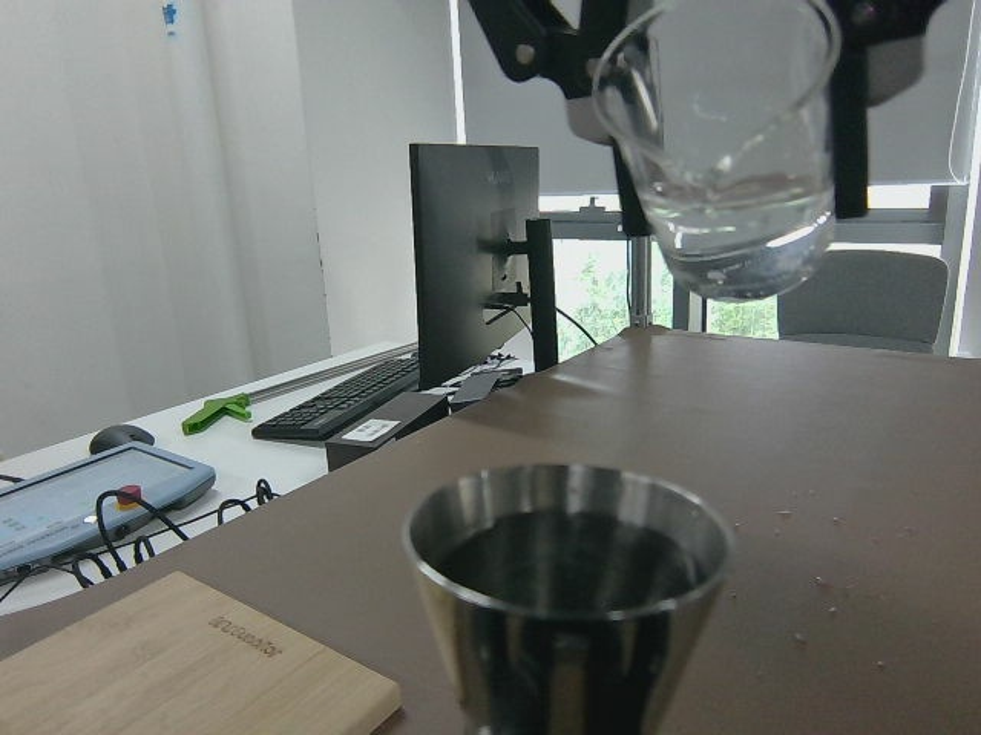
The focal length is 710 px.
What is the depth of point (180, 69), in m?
2.292
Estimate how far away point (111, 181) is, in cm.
245.6
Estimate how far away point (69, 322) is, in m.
2.387
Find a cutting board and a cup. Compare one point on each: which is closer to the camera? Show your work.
Cutting board: at (178, 659), depth ≈ 45.8 cm
Cup: at (570, 578), depth ≈ 12.2 cm
Compare the depths: 12.2 < 45.8
Closer to the camera: cup
